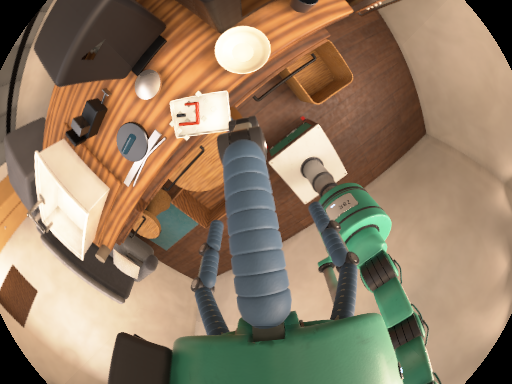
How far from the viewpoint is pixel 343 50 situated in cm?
101.4

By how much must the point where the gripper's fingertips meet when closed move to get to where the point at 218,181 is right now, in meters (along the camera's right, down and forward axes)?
(-0.270, -0.075, 1.011)

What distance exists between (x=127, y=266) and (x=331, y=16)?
253.3 cm

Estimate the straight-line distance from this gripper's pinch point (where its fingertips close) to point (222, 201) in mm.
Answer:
1652

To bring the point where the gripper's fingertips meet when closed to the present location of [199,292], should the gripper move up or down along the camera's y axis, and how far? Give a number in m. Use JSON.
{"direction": "down", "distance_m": 0.083}

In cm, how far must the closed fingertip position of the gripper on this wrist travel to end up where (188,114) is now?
55.3

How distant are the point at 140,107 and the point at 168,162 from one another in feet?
1.020

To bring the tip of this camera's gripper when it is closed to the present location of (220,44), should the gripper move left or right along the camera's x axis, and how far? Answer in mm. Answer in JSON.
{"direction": "left", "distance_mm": 122}

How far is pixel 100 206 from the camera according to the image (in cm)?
66.6

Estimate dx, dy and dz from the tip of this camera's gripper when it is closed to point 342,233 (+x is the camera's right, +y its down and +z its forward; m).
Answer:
(0.337, 0.163, 0.426)

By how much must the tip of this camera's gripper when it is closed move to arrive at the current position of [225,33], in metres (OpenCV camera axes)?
(-0.103, -0.513, 0.201)

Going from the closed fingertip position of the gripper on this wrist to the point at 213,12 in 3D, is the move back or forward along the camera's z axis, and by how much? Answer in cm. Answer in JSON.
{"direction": "forward", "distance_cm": 6.6}

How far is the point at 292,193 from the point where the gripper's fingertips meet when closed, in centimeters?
168.9

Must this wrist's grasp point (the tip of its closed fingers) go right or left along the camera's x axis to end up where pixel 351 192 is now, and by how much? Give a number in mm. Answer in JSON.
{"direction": "right", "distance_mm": 436}

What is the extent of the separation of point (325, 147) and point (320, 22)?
933 mm

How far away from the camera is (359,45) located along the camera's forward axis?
3.152ft

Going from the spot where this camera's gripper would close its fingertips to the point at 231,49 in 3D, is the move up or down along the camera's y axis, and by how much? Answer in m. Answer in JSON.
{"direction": "up", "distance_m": 0.493}

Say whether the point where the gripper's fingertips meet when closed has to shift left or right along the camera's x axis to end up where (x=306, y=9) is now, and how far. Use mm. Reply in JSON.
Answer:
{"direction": "right", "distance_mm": 170}

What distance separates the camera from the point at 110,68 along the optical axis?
301 millimetres

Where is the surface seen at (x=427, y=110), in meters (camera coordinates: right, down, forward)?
(2.089, -0.993, 1.144)
